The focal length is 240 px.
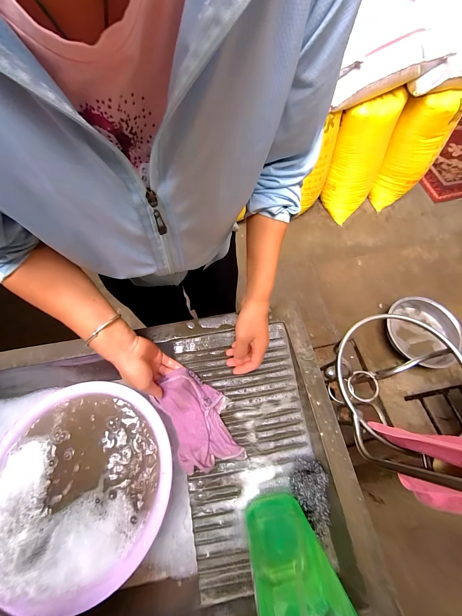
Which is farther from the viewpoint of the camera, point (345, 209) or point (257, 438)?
point (345, 209)

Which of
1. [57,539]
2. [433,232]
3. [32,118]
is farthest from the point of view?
[433,232]

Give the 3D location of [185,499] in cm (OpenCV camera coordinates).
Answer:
(-9.8, 41.5, 52.0)

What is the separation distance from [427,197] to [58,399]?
7.955 feet

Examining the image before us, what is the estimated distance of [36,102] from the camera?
149 mm

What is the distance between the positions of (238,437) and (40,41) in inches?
20.13

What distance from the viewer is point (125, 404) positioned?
51.7cm

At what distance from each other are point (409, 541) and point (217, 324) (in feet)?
2.14

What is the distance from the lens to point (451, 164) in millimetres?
1992

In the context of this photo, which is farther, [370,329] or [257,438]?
[370,329]

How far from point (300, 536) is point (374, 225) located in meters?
1.88

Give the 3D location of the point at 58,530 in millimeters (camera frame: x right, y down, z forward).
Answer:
(-306, 396, 426)

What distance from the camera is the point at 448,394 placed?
42.24 inches

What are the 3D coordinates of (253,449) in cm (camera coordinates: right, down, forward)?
(4.0, 25.8, 43.6)

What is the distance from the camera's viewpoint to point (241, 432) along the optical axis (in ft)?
1.47

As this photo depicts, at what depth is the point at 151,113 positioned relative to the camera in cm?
19.5

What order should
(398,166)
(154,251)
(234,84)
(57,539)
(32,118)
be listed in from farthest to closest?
(398,166)
(57,539)
(154,251)
(234,84)
(32,118)

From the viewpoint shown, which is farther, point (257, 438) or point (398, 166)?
point (398, 166)

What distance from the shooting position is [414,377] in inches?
52.86

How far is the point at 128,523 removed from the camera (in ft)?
1.40

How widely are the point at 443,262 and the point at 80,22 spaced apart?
2.17 m

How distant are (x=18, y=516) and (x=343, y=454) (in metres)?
0.58

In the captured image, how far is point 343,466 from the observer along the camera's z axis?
0.38 metres
